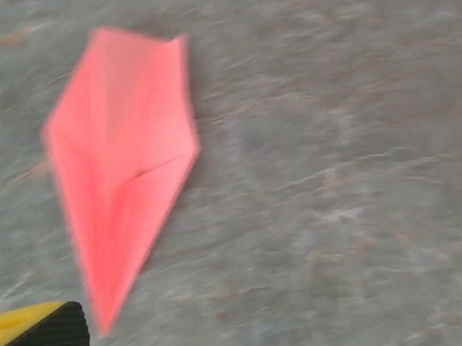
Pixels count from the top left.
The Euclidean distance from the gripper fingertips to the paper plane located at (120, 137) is 0.227 meters.
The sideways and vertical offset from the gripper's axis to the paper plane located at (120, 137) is 0.114 meters left and 0.037 meters down.
